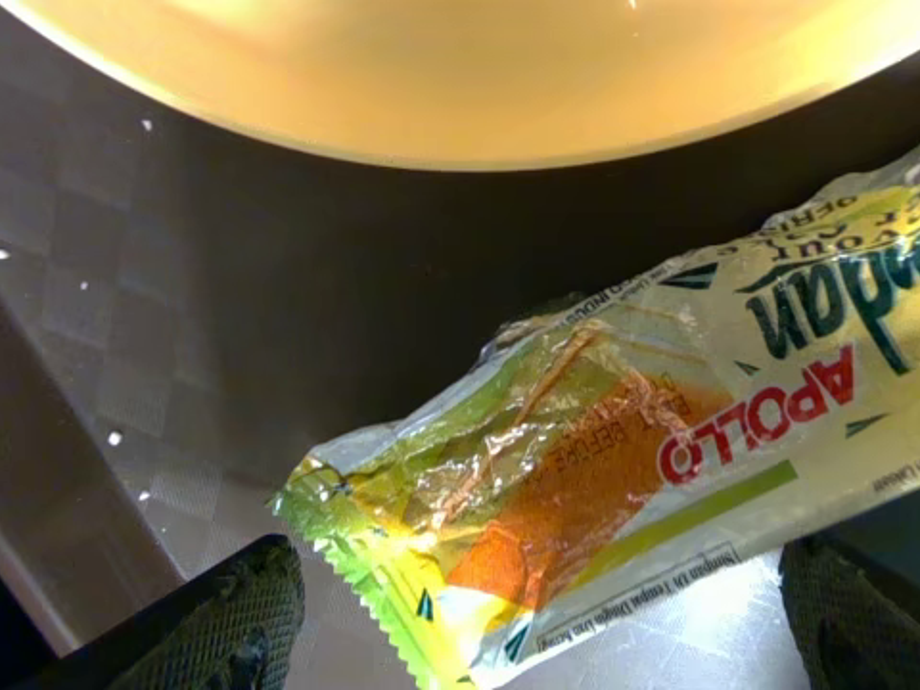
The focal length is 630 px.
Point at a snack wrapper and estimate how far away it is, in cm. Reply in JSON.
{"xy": [850, 351], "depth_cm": 8.0}
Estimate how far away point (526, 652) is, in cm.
9.2
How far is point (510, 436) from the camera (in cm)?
8.8
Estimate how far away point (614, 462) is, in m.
0.086
